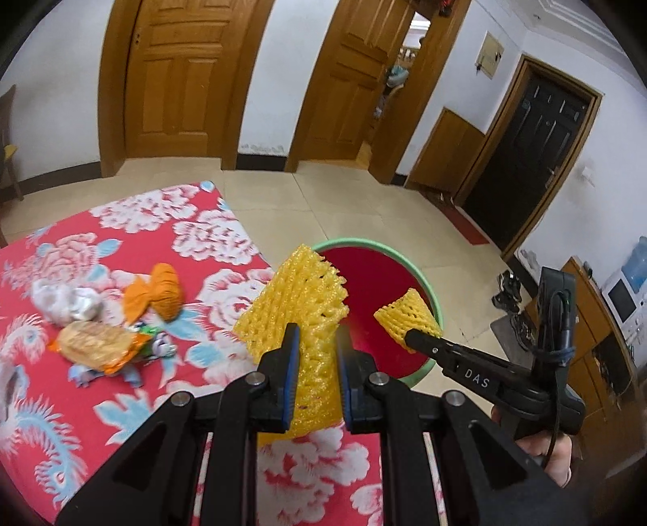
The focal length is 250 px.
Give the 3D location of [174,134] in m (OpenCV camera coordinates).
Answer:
(-1.036, -0.940, 1.353)

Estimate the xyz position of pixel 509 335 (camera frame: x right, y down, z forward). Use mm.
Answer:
(1155, 415, 1157)

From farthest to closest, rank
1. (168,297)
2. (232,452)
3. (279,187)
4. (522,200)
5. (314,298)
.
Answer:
(522,200) → (279,187) → (168,297) → (314,298) → (232,452)

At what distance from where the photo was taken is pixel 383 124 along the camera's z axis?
6.579ft

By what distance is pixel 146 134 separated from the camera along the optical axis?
1259mm

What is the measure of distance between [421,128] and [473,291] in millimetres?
1382

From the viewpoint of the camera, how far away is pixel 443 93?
4.894 ft

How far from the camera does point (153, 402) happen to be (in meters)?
0.14

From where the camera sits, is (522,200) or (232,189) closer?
(232,189)

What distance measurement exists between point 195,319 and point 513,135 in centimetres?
293.9

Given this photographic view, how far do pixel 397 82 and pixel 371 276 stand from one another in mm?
3460

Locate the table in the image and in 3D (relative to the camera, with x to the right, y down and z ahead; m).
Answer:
(134, 409), at (-0.150, 0.114, 0.133)

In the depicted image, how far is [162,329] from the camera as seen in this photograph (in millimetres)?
192

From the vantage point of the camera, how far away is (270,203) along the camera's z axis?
1377 millimetres

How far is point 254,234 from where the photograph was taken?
1156 millimetres

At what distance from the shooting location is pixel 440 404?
0.217ft

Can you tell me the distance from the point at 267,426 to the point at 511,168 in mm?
2828

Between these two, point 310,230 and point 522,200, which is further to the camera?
point 522,200
